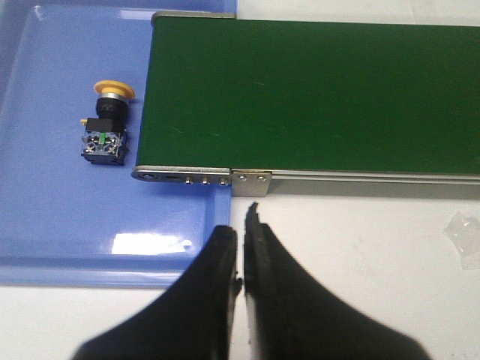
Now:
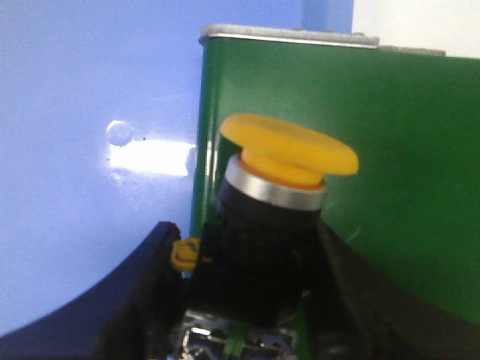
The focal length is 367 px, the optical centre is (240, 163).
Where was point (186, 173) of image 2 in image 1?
hidden
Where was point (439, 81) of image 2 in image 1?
[266, 30]
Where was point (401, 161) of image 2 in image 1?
[250, 64]
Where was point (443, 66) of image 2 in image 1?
[268, 24]
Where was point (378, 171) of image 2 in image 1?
[238, 69]
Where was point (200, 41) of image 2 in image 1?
[150, 24]
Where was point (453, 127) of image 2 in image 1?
[275, 48]
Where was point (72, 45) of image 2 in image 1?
[86, 50]
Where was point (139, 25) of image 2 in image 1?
[124, 40]
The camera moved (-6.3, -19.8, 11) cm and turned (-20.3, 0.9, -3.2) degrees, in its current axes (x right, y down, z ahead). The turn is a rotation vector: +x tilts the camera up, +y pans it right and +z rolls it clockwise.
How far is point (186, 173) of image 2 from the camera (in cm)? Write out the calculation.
In image 1: hidden, so can't triangulate
Estimated depth: about 23.4 cm
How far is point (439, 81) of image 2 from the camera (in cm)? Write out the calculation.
In image 1: (266, 30)
Lens distortion: small
With the camera's turn undone = (266, 30) rotated by (20.3, -0.9, 3.2) degrees = (279, -145)
Disparity in y = -145 - 81 = -226 px
Pixels from centre = -145 - 163 = -308 px
Depth = (focal length * move down - pixels from centre * move ahead) / disparity = (367 * (-19.8) - (-308) * 11) / (-226) = (-7266.6 - (-3388)) / (-226) = -3878.6 / (-226) = 17.2 cm
